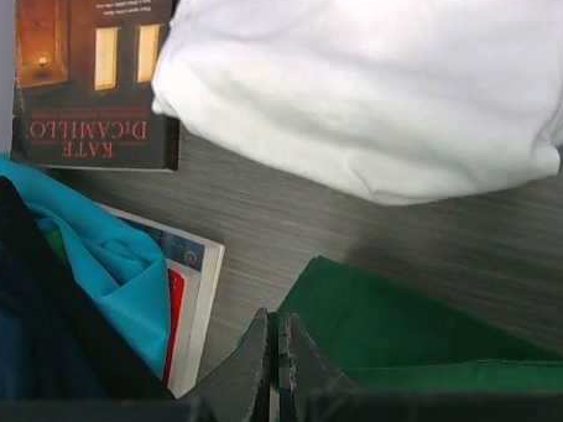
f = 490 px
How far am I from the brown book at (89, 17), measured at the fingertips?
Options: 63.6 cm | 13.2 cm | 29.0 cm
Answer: 29.0 cm
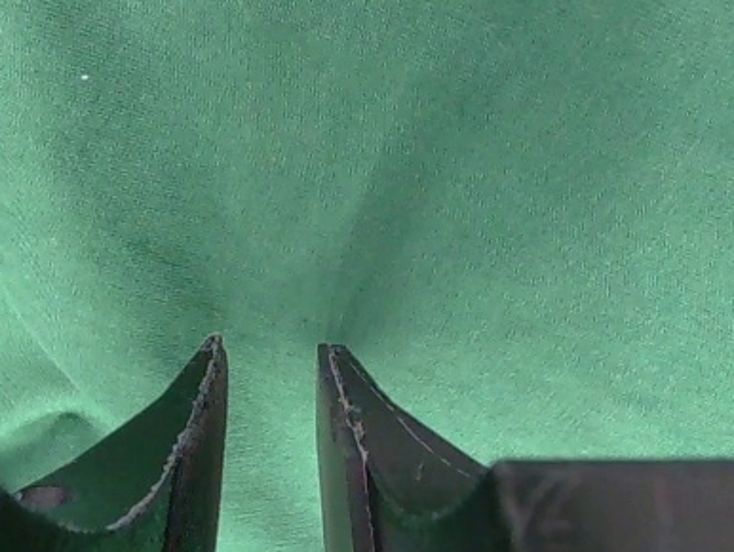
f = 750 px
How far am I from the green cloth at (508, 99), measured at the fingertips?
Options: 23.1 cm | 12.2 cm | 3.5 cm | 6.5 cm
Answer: 6.5 cm
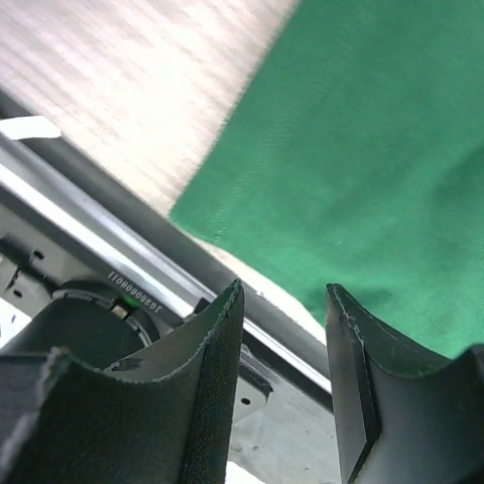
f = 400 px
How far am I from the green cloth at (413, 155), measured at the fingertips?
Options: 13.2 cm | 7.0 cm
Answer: 7.0 cm
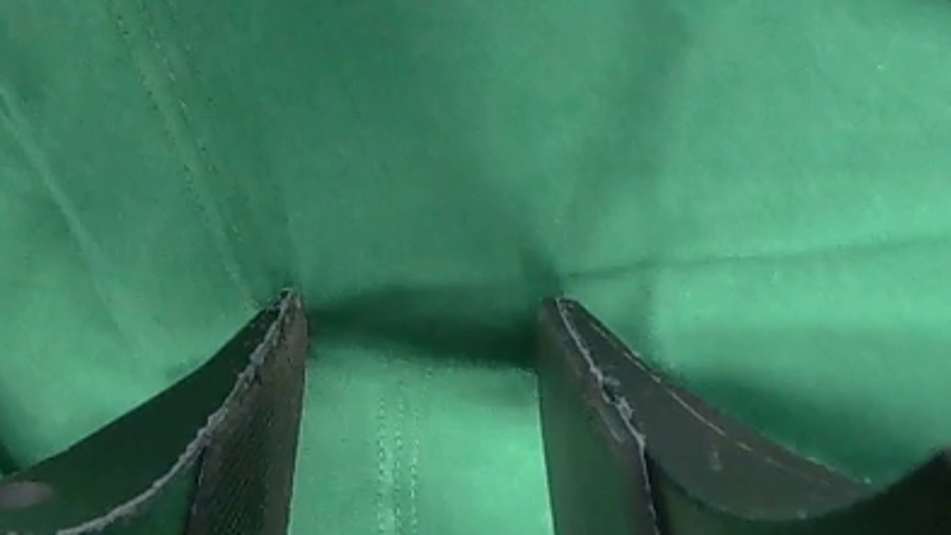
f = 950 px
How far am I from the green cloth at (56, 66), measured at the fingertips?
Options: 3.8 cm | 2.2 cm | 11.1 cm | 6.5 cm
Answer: 6.5 cm
